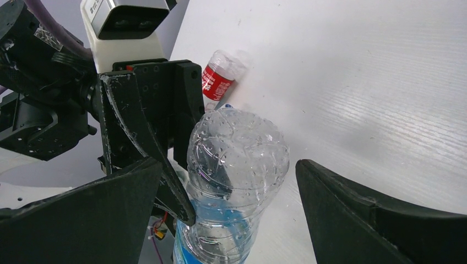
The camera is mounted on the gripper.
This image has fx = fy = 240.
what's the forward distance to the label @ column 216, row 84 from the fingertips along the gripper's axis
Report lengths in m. Still 0.294 meters.
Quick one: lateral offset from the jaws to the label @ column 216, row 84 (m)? 0.028 meters to the left, roughly.
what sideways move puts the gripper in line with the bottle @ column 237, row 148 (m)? My estimate is 0.006 meters to the right.
